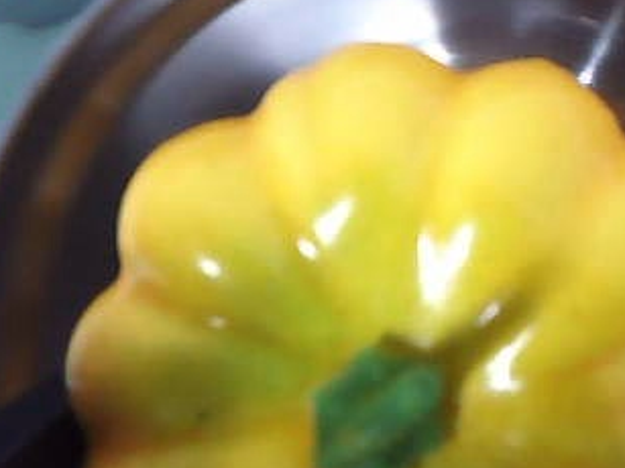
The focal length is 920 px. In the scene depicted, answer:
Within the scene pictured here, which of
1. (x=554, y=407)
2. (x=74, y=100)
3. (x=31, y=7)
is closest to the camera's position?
(x=554, y=407)

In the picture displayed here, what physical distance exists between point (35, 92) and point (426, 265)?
0.073m

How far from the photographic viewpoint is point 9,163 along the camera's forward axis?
0.142m

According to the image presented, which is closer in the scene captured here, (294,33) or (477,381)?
(477,381)

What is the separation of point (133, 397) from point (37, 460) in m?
0.015

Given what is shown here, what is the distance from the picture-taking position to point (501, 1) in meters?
0.147

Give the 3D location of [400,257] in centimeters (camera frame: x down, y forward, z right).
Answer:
(0.2, 9.2, 0.9)

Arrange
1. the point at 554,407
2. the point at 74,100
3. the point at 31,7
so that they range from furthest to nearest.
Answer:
the point at 31,7 > the point at 74,100 > the point at 554,407

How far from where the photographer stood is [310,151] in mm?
97

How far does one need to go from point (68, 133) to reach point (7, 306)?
2.9 centimetres

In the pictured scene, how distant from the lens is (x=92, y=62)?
0.461 feet

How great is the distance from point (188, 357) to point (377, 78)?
1.39 inches

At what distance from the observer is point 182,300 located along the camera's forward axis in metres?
0.099

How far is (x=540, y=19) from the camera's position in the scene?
0.484 ft

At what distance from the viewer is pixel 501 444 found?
0.090 m

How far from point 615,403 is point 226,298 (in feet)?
0.132

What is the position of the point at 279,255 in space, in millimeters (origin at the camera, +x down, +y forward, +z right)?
(2, 95, -3)

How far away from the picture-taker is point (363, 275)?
3.66 inches

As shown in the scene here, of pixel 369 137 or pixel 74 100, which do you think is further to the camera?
pixel 74 100

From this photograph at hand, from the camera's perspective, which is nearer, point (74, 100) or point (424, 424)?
point (424, 424)

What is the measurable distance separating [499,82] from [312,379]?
0.123ft

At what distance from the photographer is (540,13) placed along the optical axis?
14.7cm

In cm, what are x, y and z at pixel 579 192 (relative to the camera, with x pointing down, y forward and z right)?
(-0.4, 9.2, 2.7)
